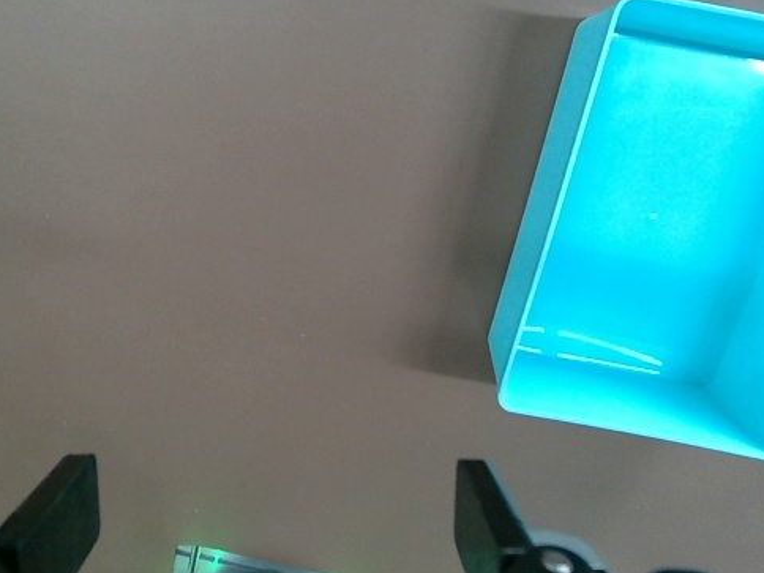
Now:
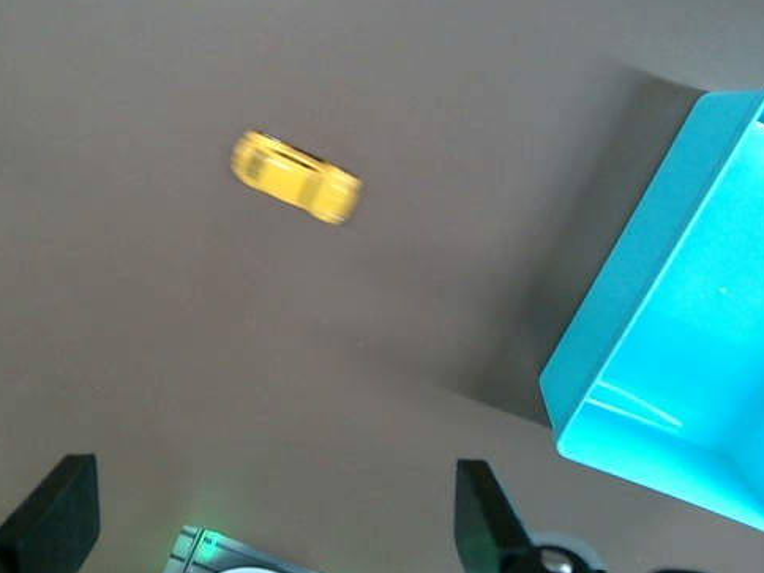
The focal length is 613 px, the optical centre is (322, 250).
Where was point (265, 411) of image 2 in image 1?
[228, 418]
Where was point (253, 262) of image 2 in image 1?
[182, 273]
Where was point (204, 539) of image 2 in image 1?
[201, 556]
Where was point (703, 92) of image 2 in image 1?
[580, 19]
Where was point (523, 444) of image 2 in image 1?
[489, 408]
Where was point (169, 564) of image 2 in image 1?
out of view
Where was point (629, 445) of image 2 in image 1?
[585, 390]
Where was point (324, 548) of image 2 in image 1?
[318, 547]
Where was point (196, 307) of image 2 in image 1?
[139, 326]
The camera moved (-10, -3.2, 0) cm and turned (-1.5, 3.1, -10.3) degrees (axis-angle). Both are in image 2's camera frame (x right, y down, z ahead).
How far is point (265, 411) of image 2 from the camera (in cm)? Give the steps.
Same point in image 1: (228, 418)
Lens distortion: small
Corrected for the turn = (228, 418) rotated by (1.5, -3.1, 10.3) degrees = (167, 380)
Disparity in x = 167 − 265 = -98 px
Pixels from centre = 167 − 322 = -155 px
Depth = (focal length × move right − pixels from centre × move ahead) ÷ disparity = (613 × (-10) − (-155) × 0) ÷ (-98) = (-6130 − 0) ÷ (-98) = -6130 ÷ (-98) = 62.6 cm
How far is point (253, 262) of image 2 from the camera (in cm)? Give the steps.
Same point in image 1: (182, 273)
Lens distortion: small
Corrected for the turn = (182, 273) rotated by (1.5, -3.1, 10.3) degrees = (146, 228)
Disparity in x = 146 − 253 = -107 px
Pixels from centre = 146 − 322 = -176 px
Depth = (focal length × move right − pixels from centre × move ahead) ÷ disparity = (613 × (-10) − (-176) × 0) ÷ (-107) = (-6130 − 0) ÷ (-107) = -6130 ÷ (-107) = 57.3 cm
